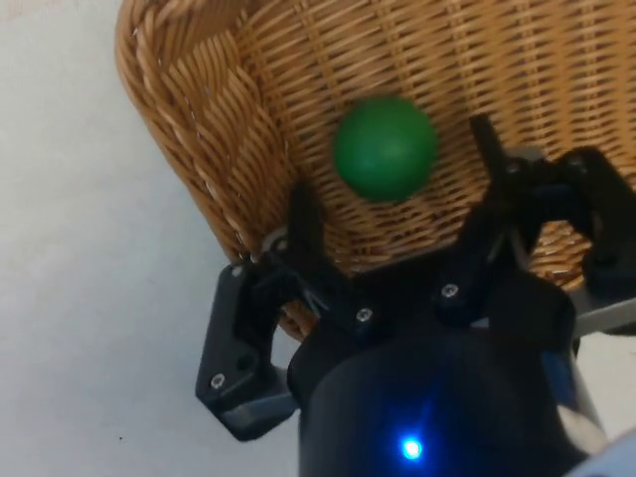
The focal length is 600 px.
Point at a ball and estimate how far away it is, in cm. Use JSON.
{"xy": [385, 147], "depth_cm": 23.1}
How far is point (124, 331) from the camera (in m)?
0.368
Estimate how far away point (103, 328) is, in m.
0.366
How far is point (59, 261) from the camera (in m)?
0.332
